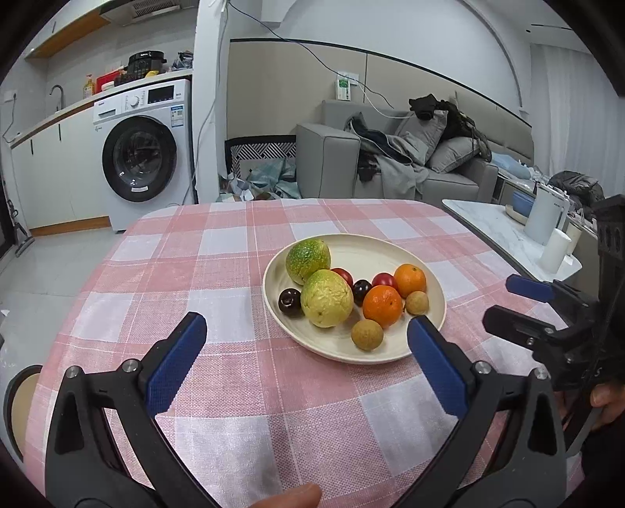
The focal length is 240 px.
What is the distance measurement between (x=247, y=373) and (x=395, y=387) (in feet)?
0.408

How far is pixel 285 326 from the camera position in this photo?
20.5 centimetres

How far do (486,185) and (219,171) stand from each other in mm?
1777

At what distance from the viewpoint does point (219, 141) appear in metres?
1.233

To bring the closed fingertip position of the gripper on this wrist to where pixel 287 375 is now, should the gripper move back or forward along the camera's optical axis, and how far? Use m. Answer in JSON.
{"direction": "forward", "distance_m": 0.046}

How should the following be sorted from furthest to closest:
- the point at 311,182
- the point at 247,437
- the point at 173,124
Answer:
1. the point at 311,182
2. the point at 173,124
3. the point at 247,437

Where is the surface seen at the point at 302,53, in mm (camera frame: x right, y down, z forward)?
(-27, -1375, 1322)

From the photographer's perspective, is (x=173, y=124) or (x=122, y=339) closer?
(x=122, y=339)

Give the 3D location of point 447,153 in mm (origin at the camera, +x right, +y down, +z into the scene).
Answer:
(948, -614, 1329)

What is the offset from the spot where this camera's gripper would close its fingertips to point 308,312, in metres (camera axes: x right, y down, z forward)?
(0.002, 0.023, 0.072)

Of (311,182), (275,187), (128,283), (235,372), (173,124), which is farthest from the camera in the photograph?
(275,187)

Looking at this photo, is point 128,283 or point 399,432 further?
point 128,283

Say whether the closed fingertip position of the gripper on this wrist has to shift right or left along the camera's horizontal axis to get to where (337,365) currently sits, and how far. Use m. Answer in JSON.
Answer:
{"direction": "right", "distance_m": 0.027}

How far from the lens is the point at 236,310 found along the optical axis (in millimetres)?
235

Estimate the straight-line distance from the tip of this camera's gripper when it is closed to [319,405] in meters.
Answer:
0.092

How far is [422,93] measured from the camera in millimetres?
1581

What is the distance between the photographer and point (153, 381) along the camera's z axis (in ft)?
0.187

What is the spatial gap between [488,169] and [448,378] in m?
1.773

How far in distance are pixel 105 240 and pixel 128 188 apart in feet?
1.390

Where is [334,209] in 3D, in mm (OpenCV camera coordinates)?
(56, -70, 470)

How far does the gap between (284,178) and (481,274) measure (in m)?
1.568

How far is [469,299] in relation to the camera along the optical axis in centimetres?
25.6

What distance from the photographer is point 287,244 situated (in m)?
0.349

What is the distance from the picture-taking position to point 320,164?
109.1 centimetres

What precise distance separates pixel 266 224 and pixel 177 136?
0.990 meters

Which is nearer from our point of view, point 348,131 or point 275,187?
point 348,131

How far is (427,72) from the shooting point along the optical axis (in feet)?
4.869
